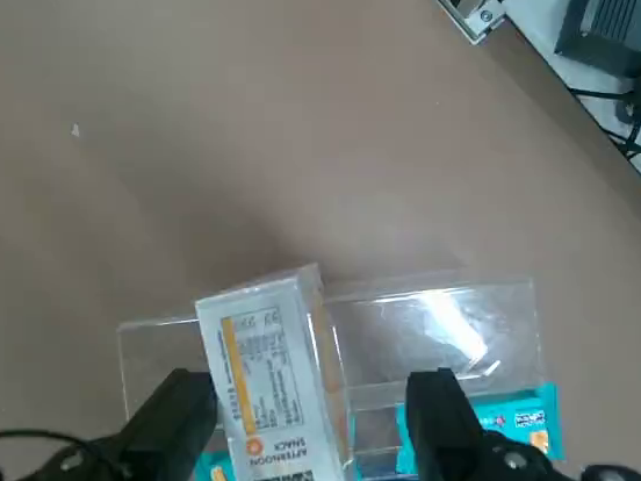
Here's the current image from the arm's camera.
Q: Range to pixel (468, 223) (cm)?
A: roughly 45.2 cm
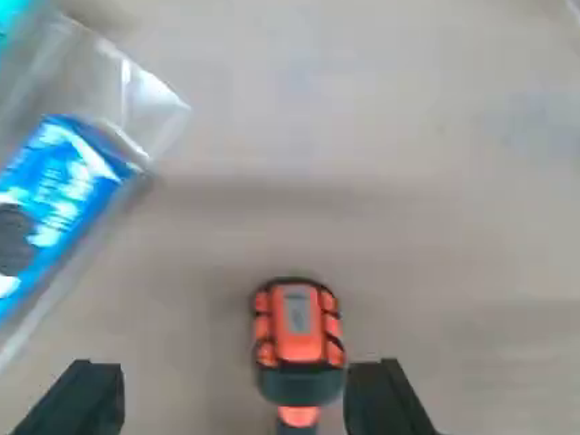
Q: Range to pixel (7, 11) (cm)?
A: roughly 28.5 cm
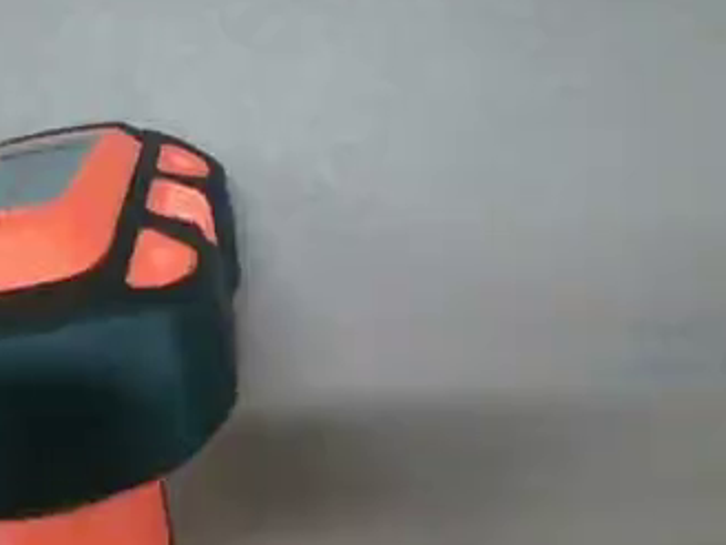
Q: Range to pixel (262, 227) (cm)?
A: roughly 20.8 cm
